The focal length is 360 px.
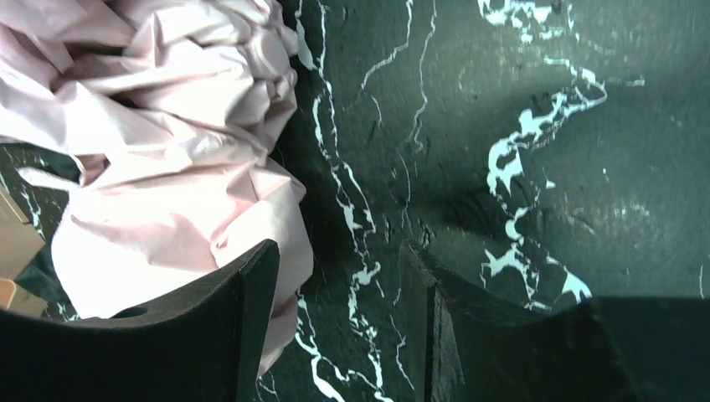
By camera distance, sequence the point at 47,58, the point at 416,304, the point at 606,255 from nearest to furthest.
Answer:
the point at 416,304
the point at 47,58
the point at 606,255

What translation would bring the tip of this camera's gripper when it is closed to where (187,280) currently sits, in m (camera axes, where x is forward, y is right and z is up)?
(0.016, -0.069, -0.017)

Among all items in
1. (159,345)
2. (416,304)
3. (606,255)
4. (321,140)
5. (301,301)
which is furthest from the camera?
(301,301)

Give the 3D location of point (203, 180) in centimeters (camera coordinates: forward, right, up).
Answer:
(17.3, -7.3, 1.2)

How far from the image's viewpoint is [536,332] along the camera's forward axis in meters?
0.04

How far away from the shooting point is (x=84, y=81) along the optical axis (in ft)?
0.49

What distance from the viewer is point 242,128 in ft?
0.58

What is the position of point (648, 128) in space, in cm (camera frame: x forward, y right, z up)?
(14.9, 12.2, 3.2)

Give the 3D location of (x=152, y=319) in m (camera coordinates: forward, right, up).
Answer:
(0.068, -0.038, -0.022)

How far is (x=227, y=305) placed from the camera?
0.285 feet

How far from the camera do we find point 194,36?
0.15 m

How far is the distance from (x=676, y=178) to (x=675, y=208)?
0.01 metres

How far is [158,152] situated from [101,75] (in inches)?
1.53

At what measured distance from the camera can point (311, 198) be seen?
230 millimetres

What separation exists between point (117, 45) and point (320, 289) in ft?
0.57

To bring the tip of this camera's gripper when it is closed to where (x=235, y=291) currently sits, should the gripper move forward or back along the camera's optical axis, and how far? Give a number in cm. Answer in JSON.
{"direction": "back", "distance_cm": 5.5}

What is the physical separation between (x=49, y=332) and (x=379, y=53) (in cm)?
18.0

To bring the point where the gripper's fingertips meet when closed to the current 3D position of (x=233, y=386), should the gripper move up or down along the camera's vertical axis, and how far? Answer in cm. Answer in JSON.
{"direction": "down", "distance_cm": 2.8}

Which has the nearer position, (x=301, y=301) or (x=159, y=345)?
(x=159, y=345)

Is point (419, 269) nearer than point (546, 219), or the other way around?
point (419, 269)

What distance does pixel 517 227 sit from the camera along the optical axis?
7.16 inches

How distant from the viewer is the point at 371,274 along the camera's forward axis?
0.741ft

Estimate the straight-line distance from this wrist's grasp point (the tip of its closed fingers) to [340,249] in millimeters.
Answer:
82

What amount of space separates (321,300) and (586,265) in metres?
0.16

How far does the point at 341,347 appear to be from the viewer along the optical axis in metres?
0.25

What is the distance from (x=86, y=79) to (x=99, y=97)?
0.01m

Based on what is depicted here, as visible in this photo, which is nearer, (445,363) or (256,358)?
(445,363)
